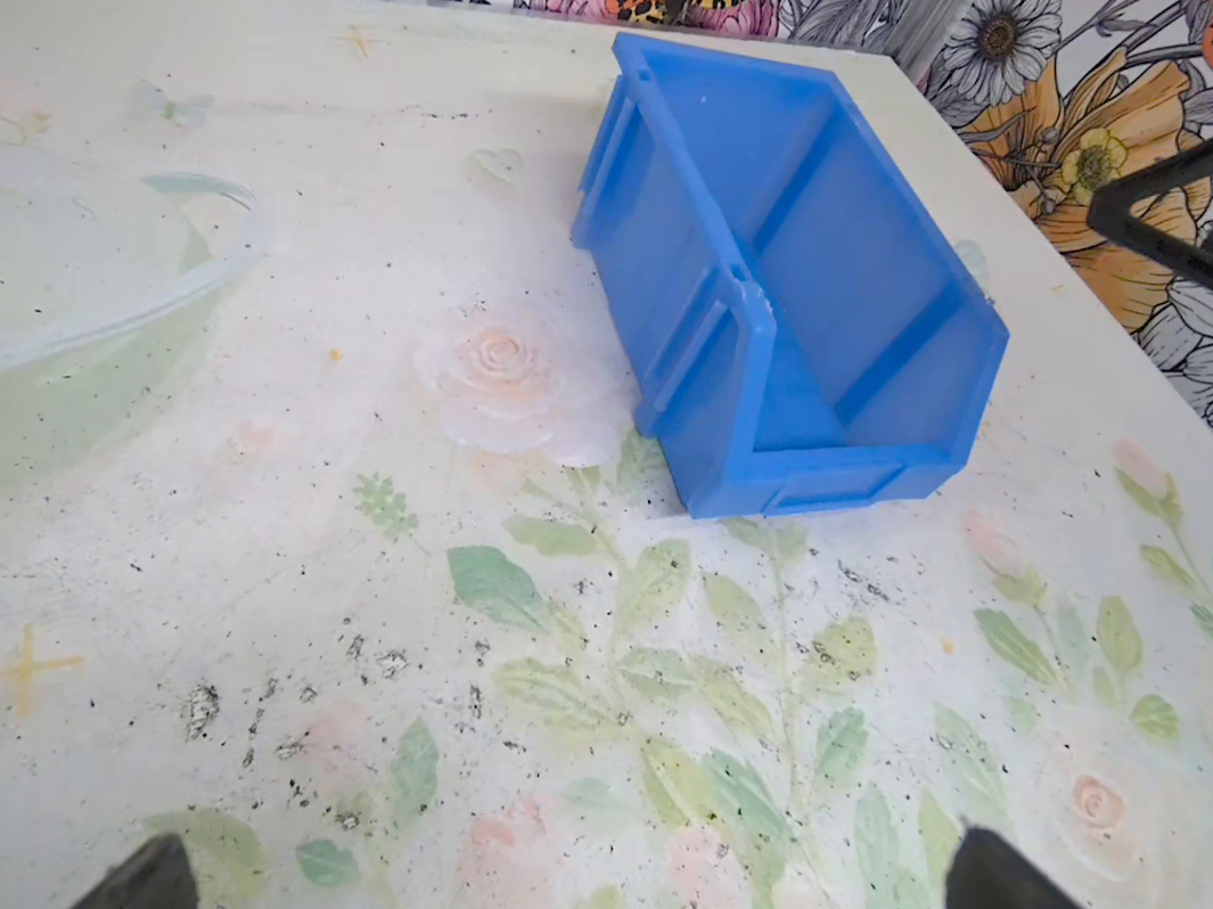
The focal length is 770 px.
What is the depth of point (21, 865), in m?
0.239
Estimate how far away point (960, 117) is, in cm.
83.7
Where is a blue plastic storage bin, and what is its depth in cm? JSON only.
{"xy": [812, 334], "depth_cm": 48.8}
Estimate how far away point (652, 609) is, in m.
0.360
